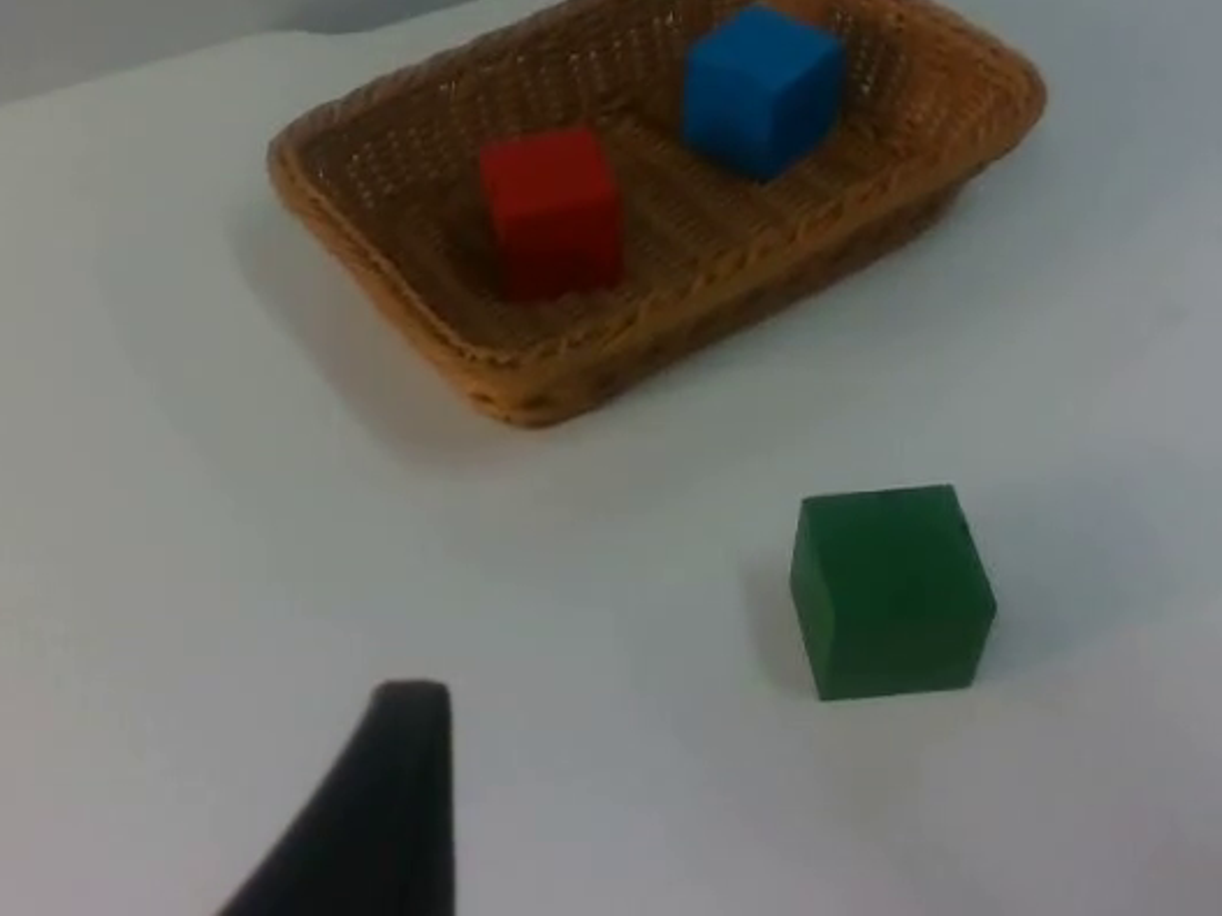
Measure the straight-line distance from the basket at pixel (504,386) to the green cube at pixel (891,590). Answer in cm. Return JSON.
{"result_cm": 14.8}
How wide is the green cube where the fingers would close on it (cm)? Return JSON.
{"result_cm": 6.5}
